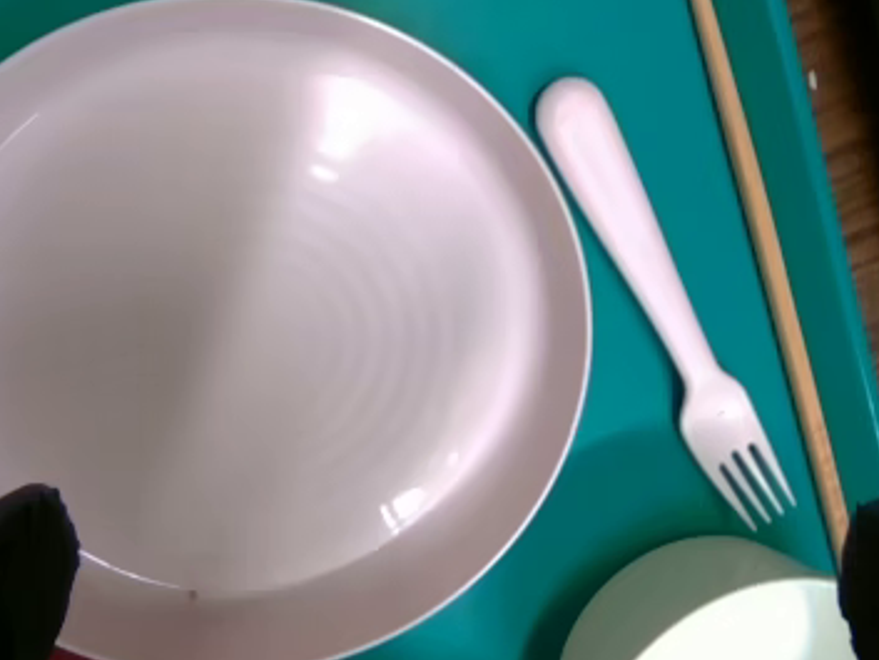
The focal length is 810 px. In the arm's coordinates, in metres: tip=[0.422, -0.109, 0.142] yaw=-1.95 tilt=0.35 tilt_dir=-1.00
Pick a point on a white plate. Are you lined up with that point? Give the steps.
White plate: pixel (222, 307)
Spot straight below the gripper: (355, 278)
Offset right in the image ≈ -0.036 m
Offset up in the image ≈ -0.007 m
Image right, in the arm's axes = (cos(yaw), sin(yaw)) = (cos(-1.95), sin(-1.95)) = (-0.370, -0.929)
Image up, in the arm's axes = (-sin(yaw), cos(yaw)) = (0.929, -0.370)
Move = offset right × image right + offset up × image up = -0.036 × (-0.370, -0.929) + (-0.007) × (0.929, -0.370) = (0.007, 0.036) m
Goal = tip + move = (0.422, -0.109) + (0.007, 0.036) = (0.429, -0.073) m
Distance to move = √(0.007² + 0.036²) = 0.037 m
Lined up (within 0.02 m)? 0.037 ≥ 0.02, so no
